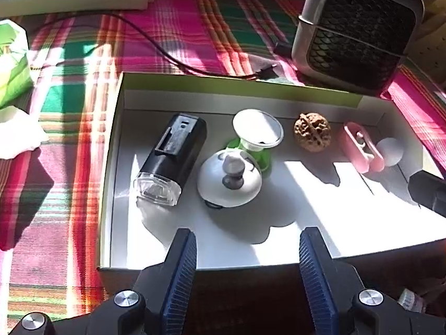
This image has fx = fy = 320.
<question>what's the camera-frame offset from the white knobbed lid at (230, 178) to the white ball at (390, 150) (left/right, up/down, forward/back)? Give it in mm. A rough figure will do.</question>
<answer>131mm right, 17mm up and 62mm forward</answer>
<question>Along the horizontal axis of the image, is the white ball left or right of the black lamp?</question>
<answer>Right</answer>
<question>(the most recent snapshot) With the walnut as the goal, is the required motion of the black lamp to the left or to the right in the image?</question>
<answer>Right</answer>
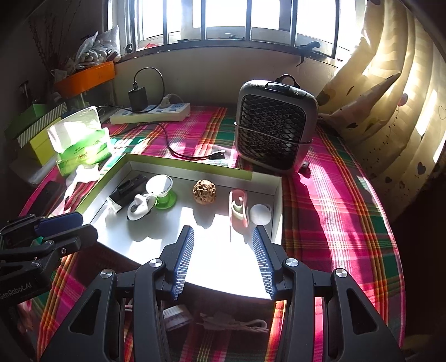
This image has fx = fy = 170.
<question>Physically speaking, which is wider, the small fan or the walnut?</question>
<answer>The small fan</answer>
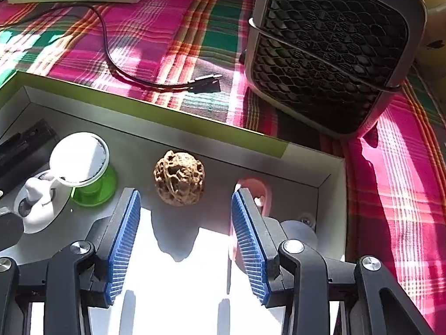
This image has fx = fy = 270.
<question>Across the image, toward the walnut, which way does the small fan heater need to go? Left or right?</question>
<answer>Left</answer>
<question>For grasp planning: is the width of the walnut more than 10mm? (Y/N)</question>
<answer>Y</answer>
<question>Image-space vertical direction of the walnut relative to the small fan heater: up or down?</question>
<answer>Down</answer>
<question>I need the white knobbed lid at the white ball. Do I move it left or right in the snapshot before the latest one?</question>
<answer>Right</answer>
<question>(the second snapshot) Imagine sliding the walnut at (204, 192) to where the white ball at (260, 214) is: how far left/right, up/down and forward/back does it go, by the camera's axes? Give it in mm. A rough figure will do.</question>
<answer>63mm right, 23mm down and 18mm back</answer>
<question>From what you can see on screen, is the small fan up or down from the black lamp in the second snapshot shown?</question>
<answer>Up</answer>
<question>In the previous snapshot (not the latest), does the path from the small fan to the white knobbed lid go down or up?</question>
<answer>Down</answer>
